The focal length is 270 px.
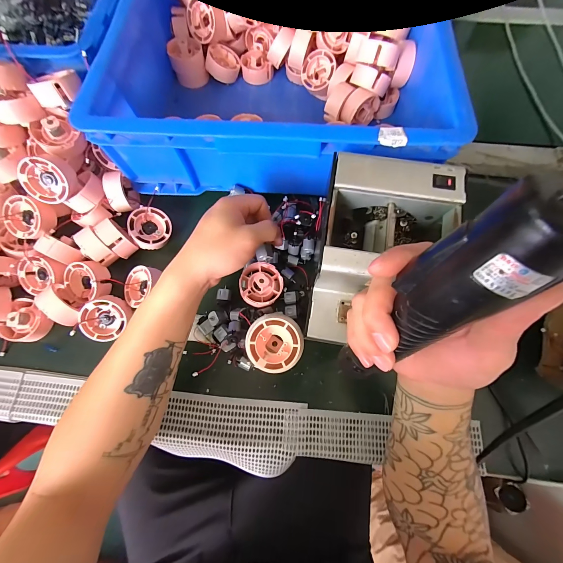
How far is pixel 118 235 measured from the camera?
0.357 metres

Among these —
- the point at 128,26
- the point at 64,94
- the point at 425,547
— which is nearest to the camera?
the point at 425,547

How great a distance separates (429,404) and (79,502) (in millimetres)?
306

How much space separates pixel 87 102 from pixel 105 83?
46 millimetres

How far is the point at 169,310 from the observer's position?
253 millimetres

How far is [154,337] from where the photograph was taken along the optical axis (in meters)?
0.254

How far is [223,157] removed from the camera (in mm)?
349

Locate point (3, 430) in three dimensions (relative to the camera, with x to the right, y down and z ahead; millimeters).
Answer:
(-512, 274, 501)

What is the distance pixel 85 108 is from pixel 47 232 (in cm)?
17.4

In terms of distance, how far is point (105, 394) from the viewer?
0.818 ft

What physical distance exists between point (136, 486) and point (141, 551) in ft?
0.273

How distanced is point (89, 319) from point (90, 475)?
17.7 centimetres

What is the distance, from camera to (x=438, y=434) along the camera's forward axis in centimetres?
23.4

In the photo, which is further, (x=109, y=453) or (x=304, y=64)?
(x=304, y=64)

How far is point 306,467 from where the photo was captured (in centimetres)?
40.5

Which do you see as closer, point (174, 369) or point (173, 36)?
point (174, 369)

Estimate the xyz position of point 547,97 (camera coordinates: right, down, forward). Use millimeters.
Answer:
(582, -403, 596)

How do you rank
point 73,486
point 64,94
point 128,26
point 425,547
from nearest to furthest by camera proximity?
point 73,486 < point 425,547 < point 64,94 < point 128,26

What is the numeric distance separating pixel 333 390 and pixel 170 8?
63.3cm

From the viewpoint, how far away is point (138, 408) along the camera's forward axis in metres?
0.258

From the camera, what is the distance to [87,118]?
0.967 ft

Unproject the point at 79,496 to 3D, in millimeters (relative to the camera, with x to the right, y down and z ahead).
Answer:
(-171, 182, 231)

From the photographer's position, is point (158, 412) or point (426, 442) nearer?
point (426, 442)
